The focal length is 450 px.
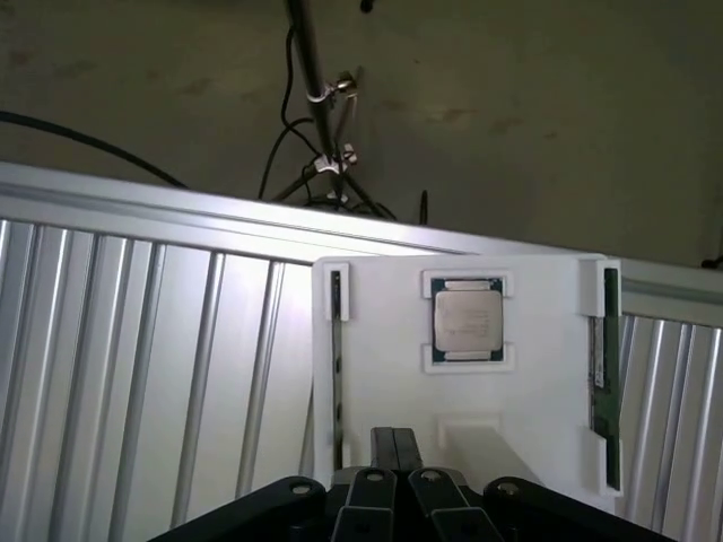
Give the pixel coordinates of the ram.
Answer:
(607, 372)

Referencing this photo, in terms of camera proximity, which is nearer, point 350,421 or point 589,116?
point 350,421

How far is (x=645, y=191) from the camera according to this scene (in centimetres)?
119.1

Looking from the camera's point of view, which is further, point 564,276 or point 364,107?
point 364,107

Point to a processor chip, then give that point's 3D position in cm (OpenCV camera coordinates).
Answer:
(468, 317), at (6.7, 2.6, 27.6)

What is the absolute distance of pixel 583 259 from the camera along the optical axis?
0.937 ft

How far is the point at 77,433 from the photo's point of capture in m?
0.290

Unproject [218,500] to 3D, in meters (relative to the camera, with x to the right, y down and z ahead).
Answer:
(-0.094, 0.149, 0.293)

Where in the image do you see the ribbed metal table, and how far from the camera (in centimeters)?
(148, 372), 29.2 centimeters

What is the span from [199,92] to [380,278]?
108.3cm

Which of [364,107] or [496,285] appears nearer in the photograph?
[496,285]

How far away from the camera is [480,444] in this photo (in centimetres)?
25.0

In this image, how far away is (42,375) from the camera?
290 mm

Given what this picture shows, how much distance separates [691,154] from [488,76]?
59.9 cm

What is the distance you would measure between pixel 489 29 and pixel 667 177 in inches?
24.70

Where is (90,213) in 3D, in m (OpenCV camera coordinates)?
(-0.180, -0.041, 0.293)

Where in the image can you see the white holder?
(531, 339)

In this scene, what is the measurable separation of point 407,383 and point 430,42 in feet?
3.757

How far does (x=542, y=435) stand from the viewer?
0.289 meters

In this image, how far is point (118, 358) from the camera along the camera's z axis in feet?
0.958

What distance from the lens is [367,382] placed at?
0.288 m
